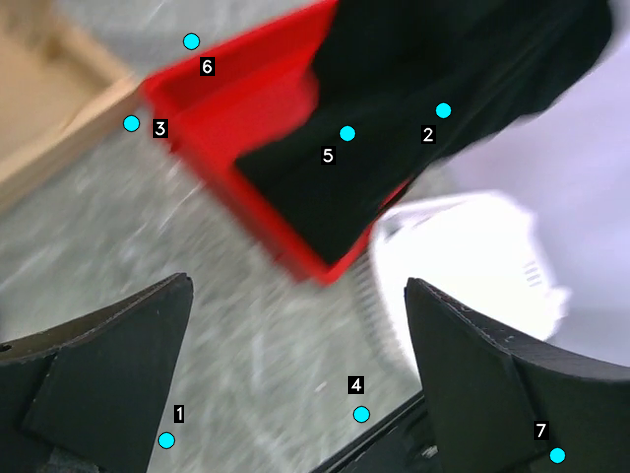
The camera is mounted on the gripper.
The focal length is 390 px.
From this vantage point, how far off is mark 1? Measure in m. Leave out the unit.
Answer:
0.361
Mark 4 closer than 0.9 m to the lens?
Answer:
Yes.
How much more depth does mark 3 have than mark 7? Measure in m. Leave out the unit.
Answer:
0.389
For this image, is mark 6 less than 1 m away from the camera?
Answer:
Yes.
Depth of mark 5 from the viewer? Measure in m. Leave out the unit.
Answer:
0.321
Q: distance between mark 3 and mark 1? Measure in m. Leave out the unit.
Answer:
0.347
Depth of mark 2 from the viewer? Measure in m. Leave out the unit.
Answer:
0.273
